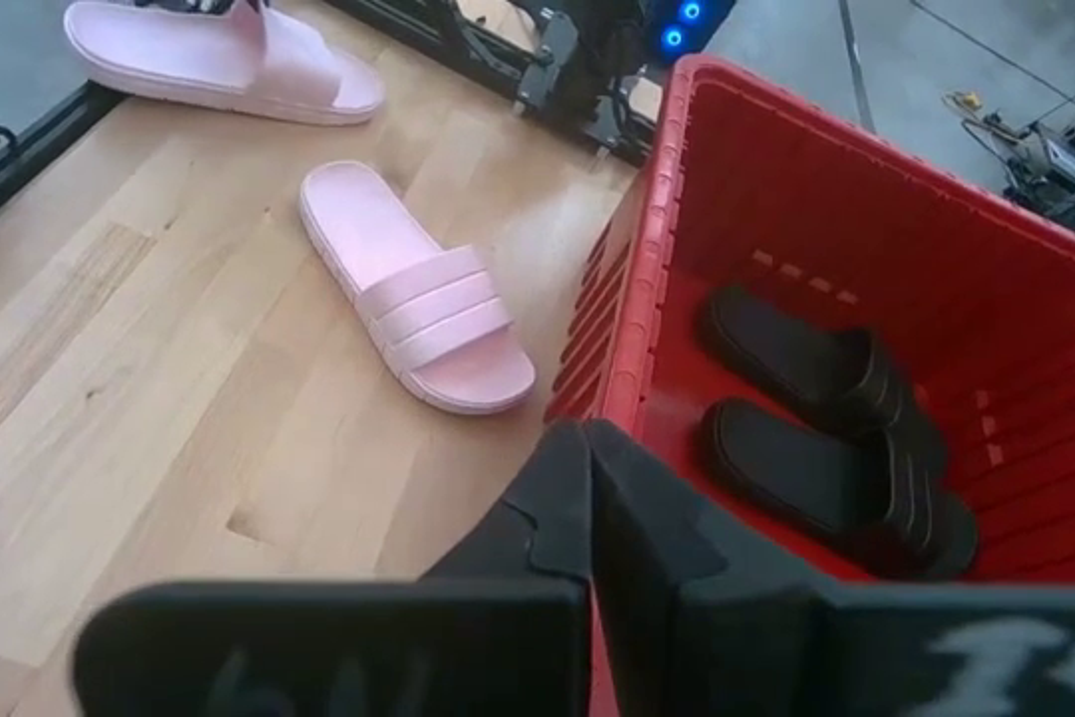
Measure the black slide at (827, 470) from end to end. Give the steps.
Real size ~ 25.3 cm
Endpoints: (717, 406), (972, 555)
Apparent size = sqrt((972 - 717)**2 + (555 - 406)**2) = 295 px
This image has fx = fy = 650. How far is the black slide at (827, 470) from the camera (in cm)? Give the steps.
Depth = focal length * real size / apparent size = 650 * 25.3 / 295 = 55.7 cm
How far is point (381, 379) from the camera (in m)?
0.49
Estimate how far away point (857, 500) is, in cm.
53.5
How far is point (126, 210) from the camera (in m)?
0.48
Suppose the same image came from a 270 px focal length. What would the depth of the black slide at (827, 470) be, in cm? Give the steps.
Depth = focal length * real size / apparent size = 270 * 25.3 / 295 = 23.2 cm
